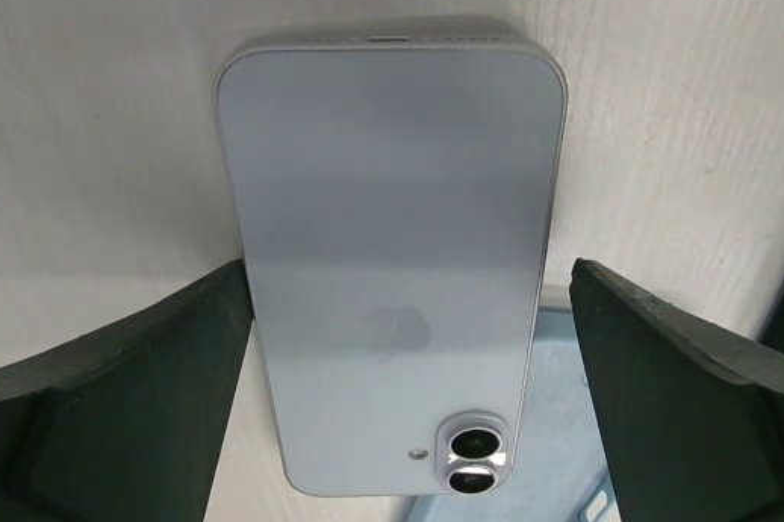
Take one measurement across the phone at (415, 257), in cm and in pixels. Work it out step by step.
Physical size ≈ 6.8 cm
Edges: (245, 262), (543, 254)
Size in the image = √((543 - 245)² + (262 - 254)²) = 298 px
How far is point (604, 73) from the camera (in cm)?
13.2
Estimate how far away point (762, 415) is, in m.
0.068
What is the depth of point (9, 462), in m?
0.062
